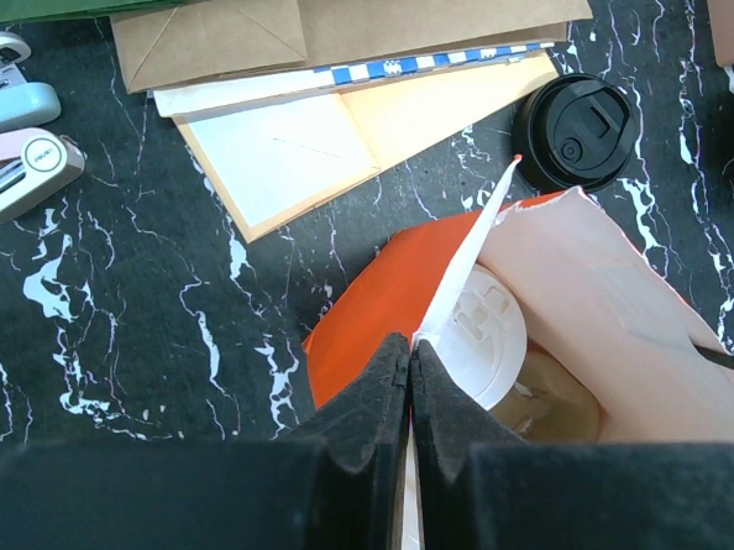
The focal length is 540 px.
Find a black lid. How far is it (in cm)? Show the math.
Pixel: (573, 122)
Opposite edges: (512, 136), (636, 129)
Apparent size = sqrt((636 - 512)^2 + (136 - 129)^2) = 124 px
Real size ≈ 9.0 cm
Depth = focal length * real size / apparent size = 540 * 9.0 / 124 = 39.2 cm
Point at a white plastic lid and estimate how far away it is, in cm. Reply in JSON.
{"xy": [497, 341], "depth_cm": 26.1}
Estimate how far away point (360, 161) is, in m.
0.384
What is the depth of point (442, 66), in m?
0.372
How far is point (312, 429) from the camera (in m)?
0.083
